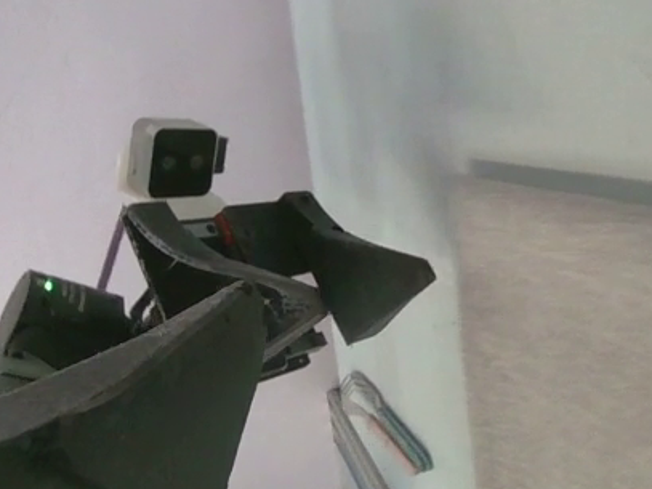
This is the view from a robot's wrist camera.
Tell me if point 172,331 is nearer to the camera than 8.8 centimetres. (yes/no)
No
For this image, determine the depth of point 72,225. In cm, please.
Point 72,225 is at a depth of 81.2 centimetres.
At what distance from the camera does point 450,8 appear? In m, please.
The distance between the lens and point 450,8 is 0.348 metres.
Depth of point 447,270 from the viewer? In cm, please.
Seen from the camera, point 447,270 lies at a depth of 42.3 centimetres.
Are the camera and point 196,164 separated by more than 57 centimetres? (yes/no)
No
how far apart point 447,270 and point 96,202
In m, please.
A string stretched from point 447,270 to point 96,202 would measure 0.505 metres.
